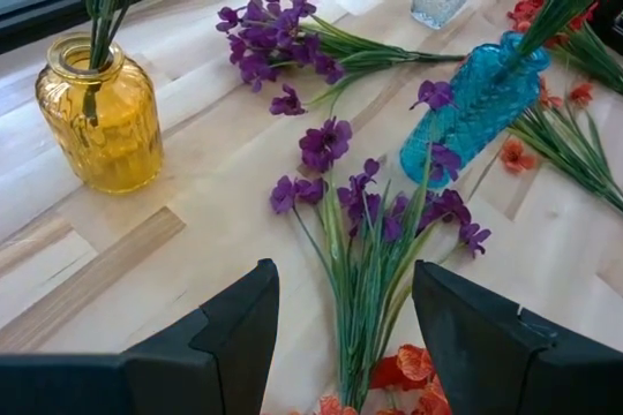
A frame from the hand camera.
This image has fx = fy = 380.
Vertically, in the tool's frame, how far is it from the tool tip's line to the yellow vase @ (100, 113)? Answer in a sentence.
That's 0.036 m up, gripper frame.
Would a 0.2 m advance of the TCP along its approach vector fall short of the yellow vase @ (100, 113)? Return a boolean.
False
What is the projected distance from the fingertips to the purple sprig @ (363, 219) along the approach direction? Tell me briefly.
Around 0.169 m forward.
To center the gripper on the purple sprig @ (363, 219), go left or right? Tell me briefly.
Confirmed: right.
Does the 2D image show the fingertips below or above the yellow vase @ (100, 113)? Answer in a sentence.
In the 2D image, the fingertips are below the yellow vase @ (100, 113).
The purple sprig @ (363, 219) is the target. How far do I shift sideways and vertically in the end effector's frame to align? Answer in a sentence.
The gripper should go 0.027 m right and 0.048 m down.
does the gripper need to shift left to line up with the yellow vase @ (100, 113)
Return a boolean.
True
